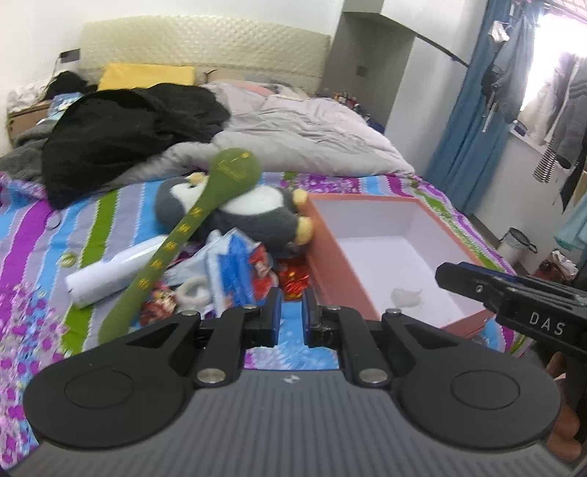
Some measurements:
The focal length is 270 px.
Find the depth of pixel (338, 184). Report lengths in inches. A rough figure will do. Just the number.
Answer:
32
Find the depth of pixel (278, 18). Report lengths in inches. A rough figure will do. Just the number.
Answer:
62
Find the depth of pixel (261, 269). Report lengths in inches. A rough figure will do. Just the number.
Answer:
18
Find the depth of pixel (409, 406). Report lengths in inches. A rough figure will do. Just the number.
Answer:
2
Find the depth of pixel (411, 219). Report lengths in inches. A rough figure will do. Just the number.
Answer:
27
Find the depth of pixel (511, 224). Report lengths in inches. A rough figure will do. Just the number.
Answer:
73
